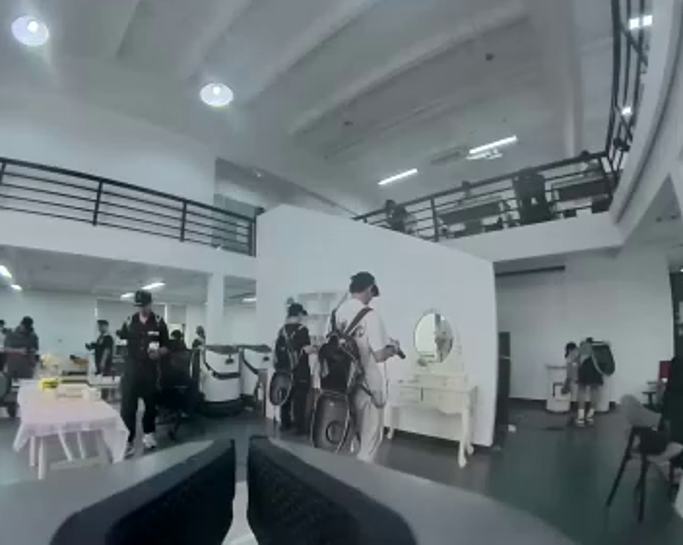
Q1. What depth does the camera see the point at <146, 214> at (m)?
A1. Approx. 3.909 meters

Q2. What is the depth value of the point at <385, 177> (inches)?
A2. Approx. 340.5 inches

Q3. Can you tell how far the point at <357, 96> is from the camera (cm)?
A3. Approx. 569.3 centimeters

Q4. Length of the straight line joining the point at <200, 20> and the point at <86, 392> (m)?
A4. Approx. 5.316 meters

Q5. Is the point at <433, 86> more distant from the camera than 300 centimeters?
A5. Yes

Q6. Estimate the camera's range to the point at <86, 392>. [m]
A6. Approx. 1.439 meters

